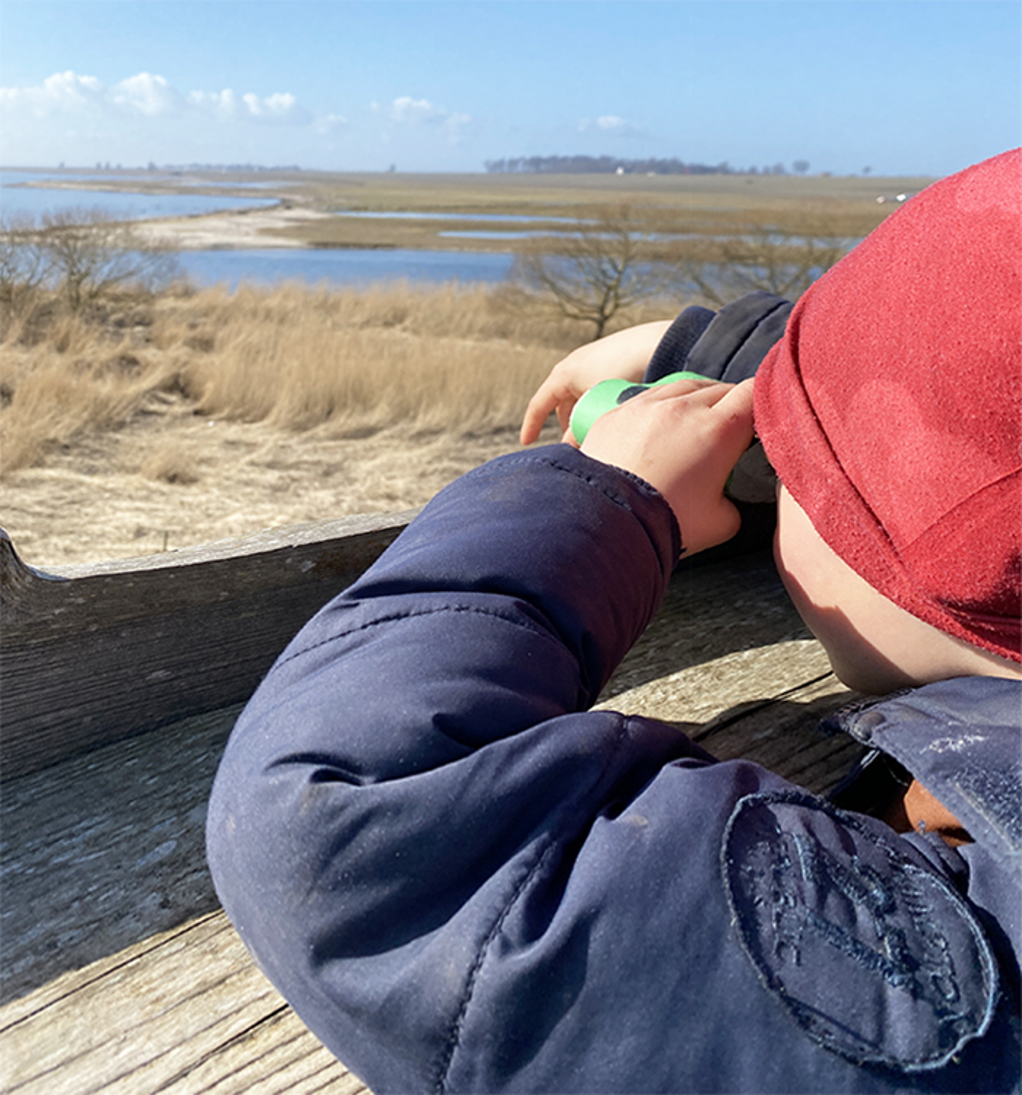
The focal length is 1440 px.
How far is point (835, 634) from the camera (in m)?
0.597
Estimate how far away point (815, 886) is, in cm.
57.2
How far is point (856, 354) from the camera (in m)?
0.585
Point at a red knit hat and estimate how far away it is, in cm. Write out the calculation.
Location: (917, 408)
Edge pixels: (913, 613), (921, 193)
Size in the image = sqrt((921 - 913)^2 + (613 - 193)^2) = 420 px
Real size: about 17.0 cm
Distance from the camera = focal length * real size / size in the image = 1440 * 17.0 / 420 = 58.3 cm
